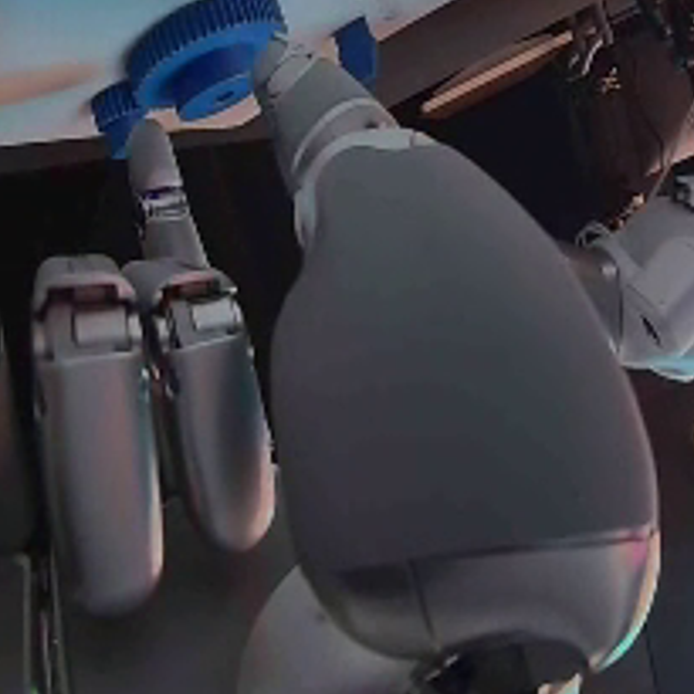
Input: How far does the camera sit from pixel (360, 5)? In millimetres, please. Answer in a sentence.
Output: The camera is separated from pixel (360, 5) by 182 millimetres.
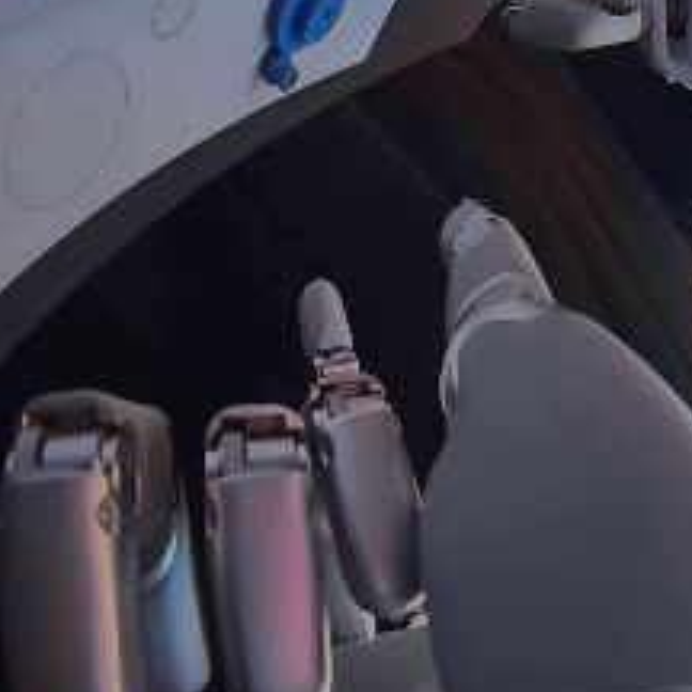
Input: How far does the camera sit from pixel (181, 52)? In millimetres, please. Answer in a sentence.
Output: The camera is separated from pixel (181, 52) by 194 millimetres.
